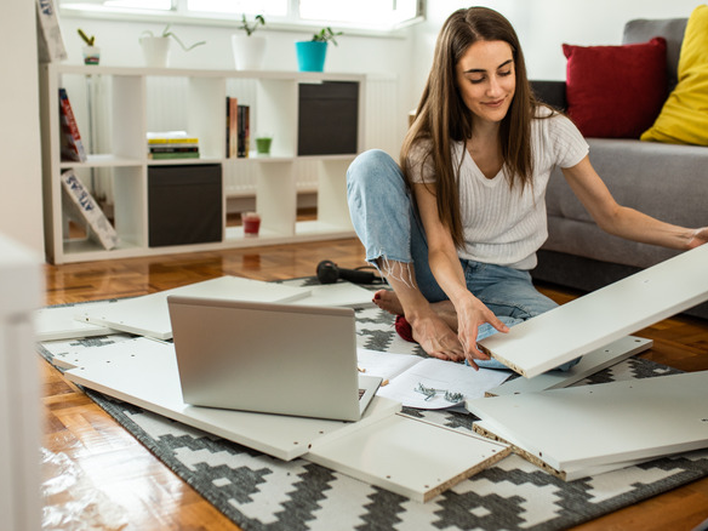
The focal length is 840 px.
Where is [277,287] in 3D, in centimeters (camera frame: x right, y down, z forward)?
(-20, 6, 214)

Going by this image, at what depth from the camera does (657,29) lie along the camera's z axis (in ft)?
8.76

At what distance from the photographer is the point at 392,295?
188 centimetres

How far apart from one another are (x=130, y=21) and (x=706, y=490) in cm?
296

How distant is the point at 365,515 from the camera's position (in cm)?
104

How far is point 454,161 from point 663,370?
58 cm

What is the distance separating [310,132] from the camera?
3.10 m

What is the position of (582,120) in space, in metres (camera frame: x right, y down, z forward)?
(0.68, -0.43, 2.52)

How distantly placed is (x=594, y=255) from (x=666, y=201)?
273mm

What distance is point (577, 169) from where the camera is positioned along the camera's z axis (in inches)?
66.8

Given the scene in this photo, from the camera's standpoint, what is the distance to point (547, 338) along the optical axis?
128 cm

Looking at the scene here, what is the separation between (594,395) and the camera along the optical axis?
4.54ft

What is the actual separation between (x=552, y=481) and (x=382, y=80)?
3158mm

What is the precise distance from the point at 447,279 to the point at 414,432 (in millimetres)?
321

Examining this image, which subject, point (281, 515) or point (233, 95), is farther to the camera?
point (233, 95)

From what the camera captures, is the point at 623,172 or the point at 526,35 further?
the point at 526,35

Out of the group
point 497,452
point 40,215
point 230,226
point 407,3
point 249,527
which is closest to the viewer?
point 249,527

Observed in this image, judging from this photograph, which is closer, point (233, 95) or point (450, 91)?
point (450, 91)

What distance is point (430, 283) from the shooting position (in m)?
1.79

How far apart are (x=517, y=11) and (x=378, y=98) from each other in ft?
2.65

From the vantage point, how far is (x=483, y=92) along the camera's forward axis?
61.0 inches

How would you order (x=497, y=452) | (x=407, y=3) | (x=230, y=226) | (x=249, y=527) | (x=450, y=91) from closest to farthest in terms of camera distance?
1. (x=249, y=527)
2. (x=497, y=452)
3. (x=450, y=91)
4. (x=230, y=226)
5. (x=407, y=3)

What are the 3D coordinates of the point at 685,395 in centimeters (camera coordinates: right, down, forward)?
(55, 22, 140)
